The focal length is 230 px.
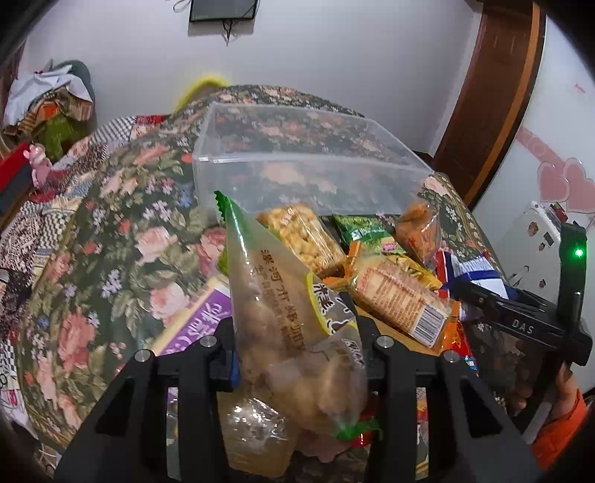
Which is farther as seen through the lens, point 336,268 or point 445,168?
point 445,168

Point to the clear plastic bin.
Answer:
(309, 164)

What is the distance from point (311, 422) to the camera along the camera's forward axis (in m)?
0.061

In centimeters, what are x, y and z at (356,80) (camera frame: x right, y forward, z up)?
(43.3, 136.3, 119.7)

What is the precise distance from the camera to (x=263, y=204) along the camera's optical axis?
213 millimetres

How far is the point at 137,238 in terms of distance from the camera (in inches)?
7.26

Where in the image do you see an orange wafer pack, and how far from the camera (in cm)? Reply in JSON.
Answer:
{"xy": [402, 301], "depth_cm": 13.7}

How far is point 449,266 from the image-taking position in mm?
199

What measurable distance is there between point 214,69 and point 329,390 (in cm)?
163.3

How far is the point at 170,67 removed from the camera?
38.10 inches

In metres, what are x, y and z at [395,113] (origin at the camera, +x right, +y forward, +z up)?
(0.850, 1.647, 1.104)

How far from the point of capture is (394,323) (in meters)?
0.131

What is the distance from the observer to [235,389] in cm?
6.4

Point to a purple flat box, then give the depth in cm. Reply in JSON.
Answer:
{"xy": [201, 320], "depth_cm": 13.1}

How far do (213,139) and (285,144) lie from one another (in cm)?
11.9

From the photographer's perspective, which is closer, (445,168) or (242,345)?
(242,345)

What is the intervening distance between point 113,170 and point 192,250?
255 mm

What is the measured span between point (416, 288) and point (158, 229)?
233 mm

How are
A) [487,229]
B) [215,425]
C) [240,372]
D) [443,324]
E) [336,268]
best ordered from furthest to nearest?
[487,229], [336,268], [443,324], [240,372], [215,425]

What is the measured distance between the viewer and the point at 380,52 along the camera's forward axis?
3.901ft

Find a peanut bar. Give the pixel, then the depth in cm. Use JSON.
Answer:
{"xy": [309, 238], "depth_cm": 18.7}
